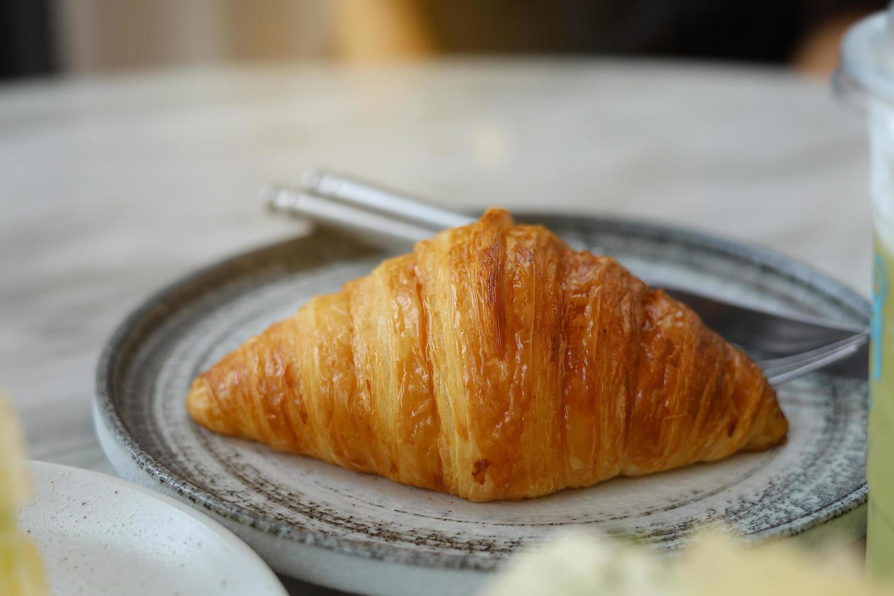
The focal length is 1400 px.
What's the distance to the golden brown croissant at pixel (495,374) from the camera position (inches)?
Roughly 13.3 in.
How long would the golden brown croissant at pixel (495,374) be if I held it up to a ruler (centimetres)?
close to 14.3 cm
